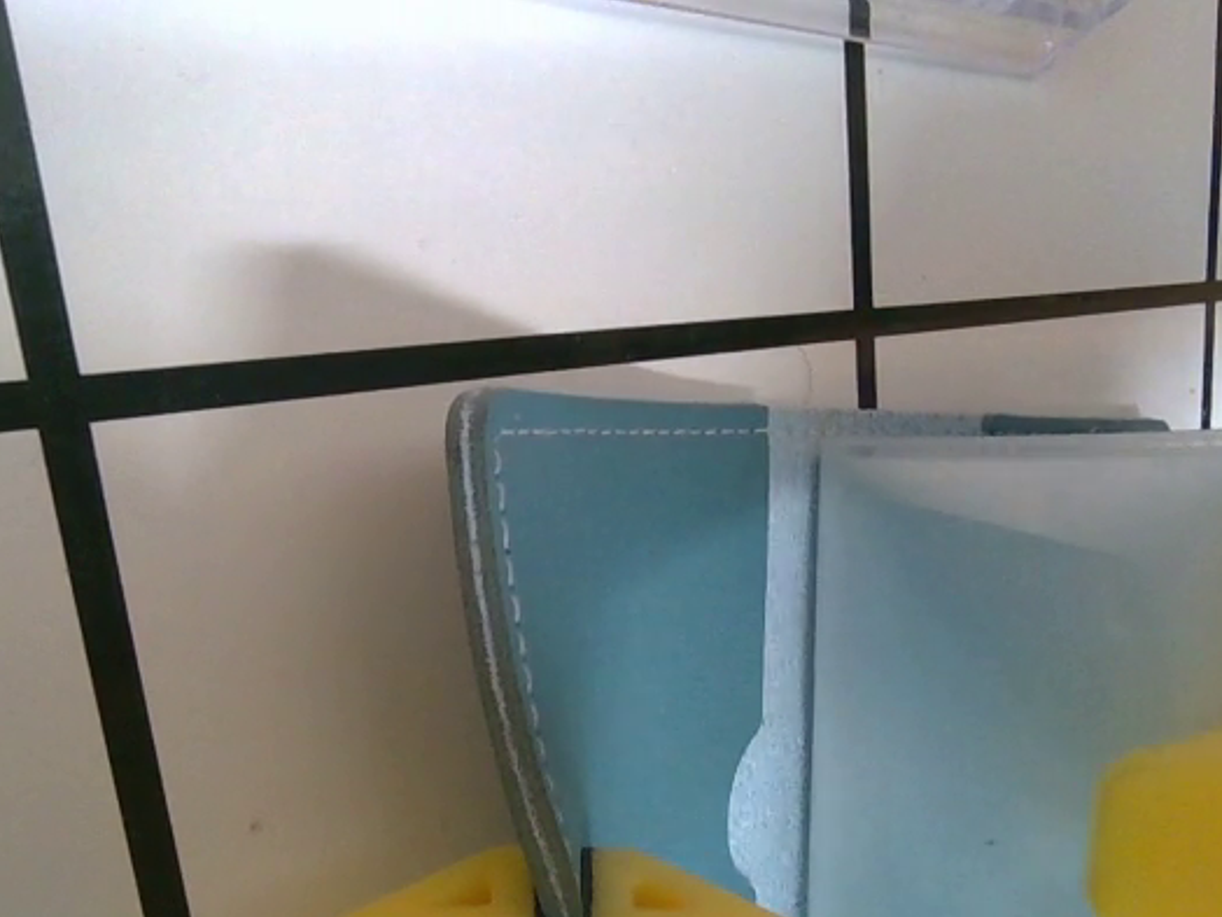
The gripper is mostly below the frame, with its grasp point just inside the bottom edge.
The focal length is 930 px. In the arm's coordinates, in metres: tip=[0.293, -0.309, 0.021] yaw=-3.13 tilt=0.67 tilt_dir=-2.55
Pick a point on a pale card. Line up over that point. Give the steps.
Pale card: pixel (1022, 675)
Where the gripper would land: (499, 853)
Error right in the picture ≈ 0.055 m
Error up in the picture ≈ 0.018 m
Picture right, in the arm's axes = (cos(yaw), sin(yaw)) = (cos(-3.13), sin(-3.13)) = (-1.000, -0.012)
Picture up, in the arm's axes = (-sin(yaw), cos(yaw)) = (0.012, -1.000)
Move = error right × picture right + error up × picture up = 0.055 × (-1.000, -0.012) + 0.018 × (0.012, -1.000) = (-0.055, -0.019) m
Target = tip + move = (0.293, -0.309) + (-0.055, -0.019) = (0.238, -0.328) m
Distance to move = √((-0.055)² + (-0.019)²) = 0.058 m
Lined up before the move (within 0.02 m)? 0.058 ≥ 0.02, so no
